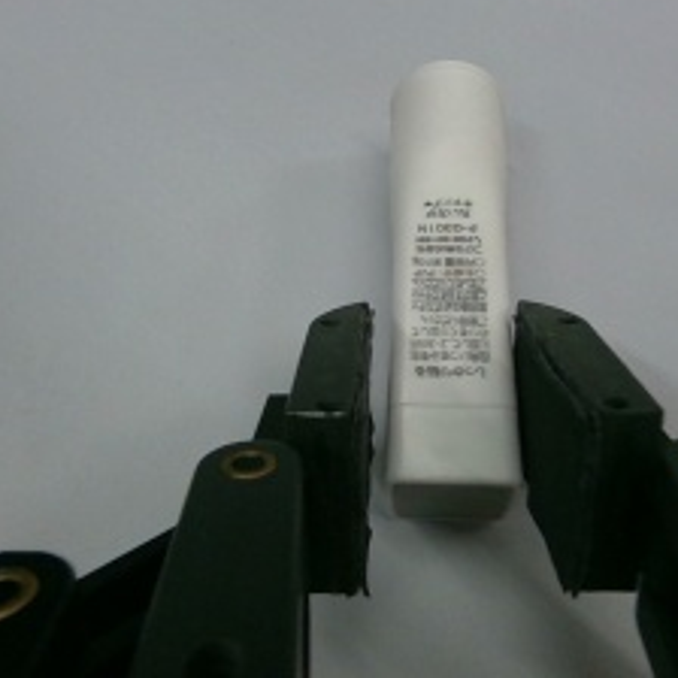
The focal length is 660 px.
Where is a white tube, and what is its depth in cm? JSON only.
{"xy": [446, 283], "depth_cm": 8.9}
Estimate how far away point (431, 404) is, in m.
0.080
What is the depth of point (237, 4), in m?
0.195
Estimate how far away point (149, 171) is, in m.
0.156
